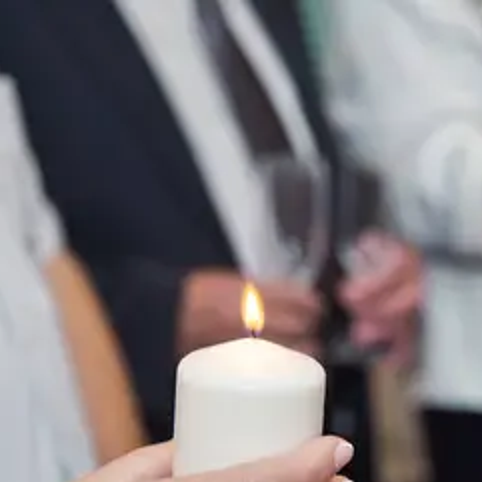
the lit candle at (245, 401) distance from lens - 89.2 cm
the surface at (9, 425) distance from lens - 119.2 cm
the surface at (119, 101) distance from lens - 133.2 cm
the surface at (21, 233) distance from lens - 124.6 cm
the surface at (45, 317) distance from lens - 124.0 cm
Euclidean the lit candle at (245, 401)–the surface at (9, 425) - 32.9 cm
